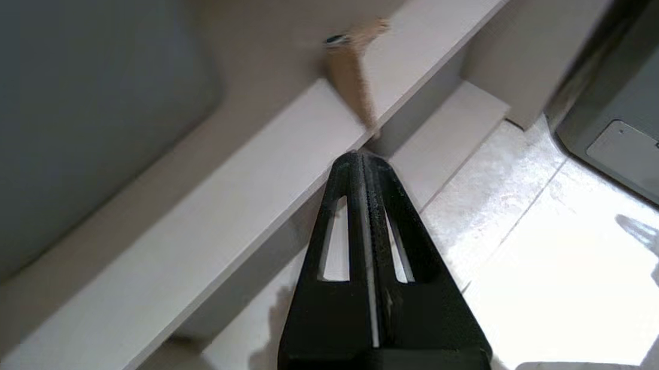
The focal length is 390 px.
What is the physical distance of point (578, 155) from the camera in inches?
28.27

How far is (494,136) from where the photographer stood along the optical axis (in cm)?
79.4

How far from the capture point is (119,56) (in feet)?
0.81

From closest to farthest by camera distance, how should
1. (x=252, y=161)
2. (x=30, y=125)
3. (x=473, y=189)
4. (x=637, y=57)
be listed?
(x=30, y=125) → (x=252, y=161) → (x=637, y=57) → (x=473, y=189)

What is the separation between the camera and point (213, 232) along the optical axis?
0.992ft

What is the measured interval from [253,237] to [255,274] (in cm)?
33.8

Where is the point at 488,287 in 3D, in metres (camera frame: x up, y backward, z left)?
(-0.178, -0.673, -0.276)

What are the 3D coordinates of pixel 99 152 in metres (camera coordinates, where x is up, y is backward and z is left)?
(0.023, -0.275, 0.165)

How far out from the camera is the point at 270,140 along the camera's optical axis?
34.2 cm

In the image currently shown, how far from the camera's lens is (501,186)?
764 mm

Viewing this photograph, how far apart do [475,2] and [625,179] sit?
49.0cm

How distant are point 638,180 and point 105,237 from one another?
2.612 feet

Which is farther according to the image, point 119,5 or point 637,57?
point 637,57

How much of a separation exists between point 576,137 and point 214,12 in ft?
2.10

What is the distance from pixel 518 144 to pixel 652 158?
0.22 metres

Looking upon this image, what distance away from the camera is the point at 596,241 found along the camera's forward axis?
67.5 centimetres

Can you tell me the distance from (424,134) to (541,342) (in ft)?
1.40

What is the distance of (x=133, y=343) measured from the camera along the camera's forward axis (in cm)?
26.5

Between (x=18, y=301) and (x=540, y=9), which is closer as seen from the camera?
(x=18, y=301)

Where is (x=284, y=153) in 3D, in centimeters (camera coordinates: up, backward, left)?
(2.7, -33.4, 3.9)

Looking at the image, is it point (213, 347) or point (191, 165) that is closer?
point (191, 165)

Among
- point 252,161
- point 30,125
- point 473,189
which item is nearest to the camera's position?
point 30,125

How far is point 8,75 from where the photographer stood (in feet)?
0.67
